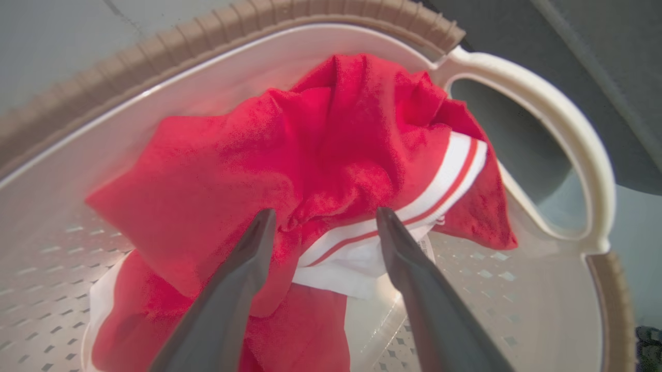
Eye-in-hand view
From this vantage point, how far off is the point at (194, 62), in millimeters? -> The point at (194, 62) sits about 108 mm away.
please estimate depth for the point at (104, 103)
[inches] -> Close to 3.8 in.
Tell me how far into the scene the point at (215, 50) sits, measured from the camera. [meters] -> 0.109 m.
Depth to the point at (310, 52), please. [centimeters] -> 12.3 cm.
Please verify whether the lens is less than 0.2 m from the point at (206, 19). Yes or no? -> Yes
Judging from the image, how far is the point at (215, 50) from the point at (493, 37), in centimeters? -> Somewhere around 22.6 cm.
